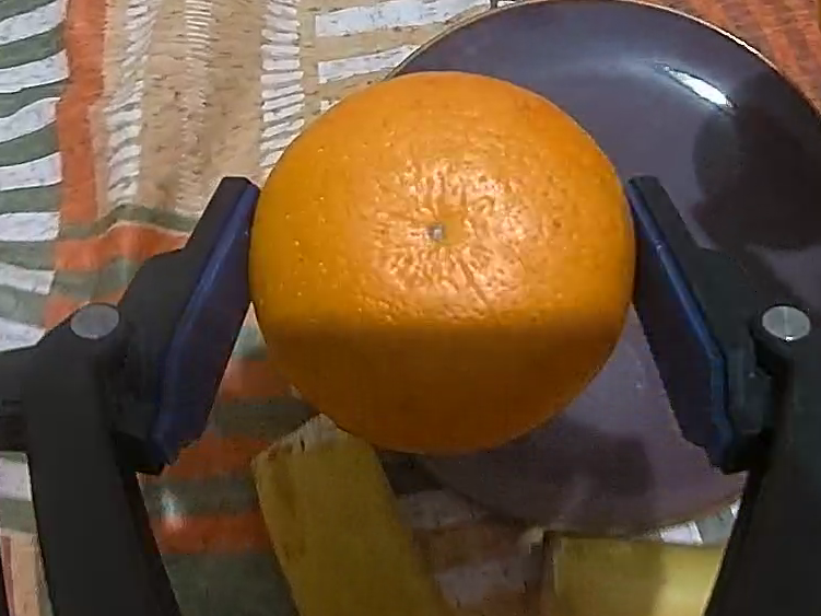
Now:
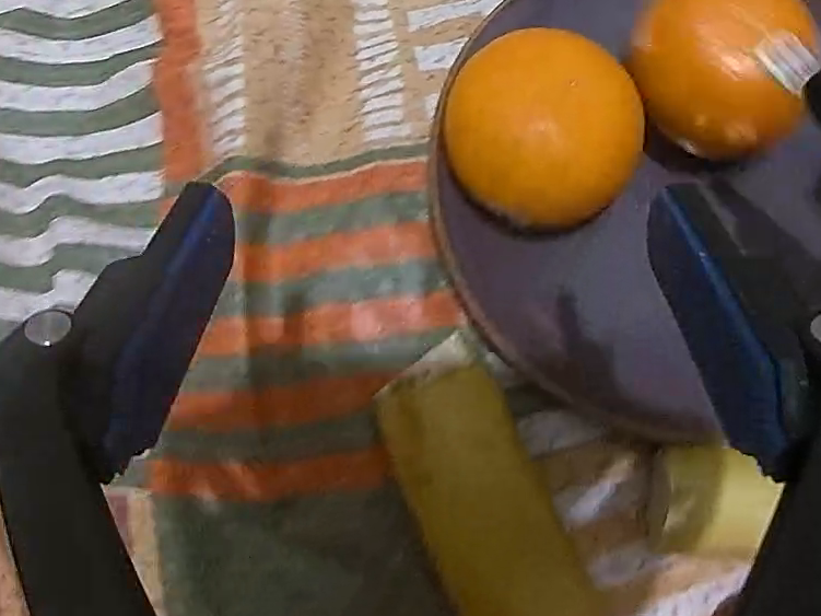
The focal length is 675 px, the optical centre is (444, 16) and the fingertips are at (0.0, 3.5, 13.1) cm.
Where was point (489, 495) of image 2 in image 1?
[369, 568]
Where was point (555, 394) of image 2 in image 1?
[437, 475]
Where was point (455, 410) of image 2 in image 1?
[333, 482]
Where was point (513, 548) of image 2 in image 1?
out of view
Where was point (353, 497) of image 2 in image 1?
[230, 559]
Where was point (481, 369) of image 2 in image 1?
[360, 443]
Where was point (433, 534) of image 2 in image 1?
[308, 604]
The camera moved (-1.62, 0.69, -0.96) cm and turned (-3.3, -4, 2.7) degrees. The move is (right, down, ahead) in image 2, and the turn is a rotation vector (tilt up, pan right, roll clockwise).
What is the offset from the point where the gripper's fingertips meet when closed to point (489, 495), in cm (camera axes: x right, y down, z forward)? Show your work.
In image 1: (369, 568)
Lens distortion: too large to triangulate
Depth by eye: about 14.1 cm
Right of the camera: about 1.2 cm
Down from the camera: about 12.3 cm
Offset = (right, down, depth) - fingertips = (1.2, 12.3, 14.1) - (0.0, 3.5, 13.1) = (1.2, 8.8, 1.0) cm
If I closed now, would that point be between the fingertips? no
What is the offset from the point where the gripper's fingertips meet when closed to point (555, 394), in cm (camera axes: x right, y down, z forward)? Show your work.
In image 1: (437, 475)
Lens distortion: too large to triangulate
Depth by eye: about 17.0 cm
Right of the camera: about 3.2 cm
Down from the camera: about 10.8 cm
Offset = (right, down, depth) - fingertips = (3.2, 10.8, 17.0) - (0.0, 3.5, 13.1) = (3.2, 7.3, 3.9) cm
If I closed now, would that point be between the fingertips? no
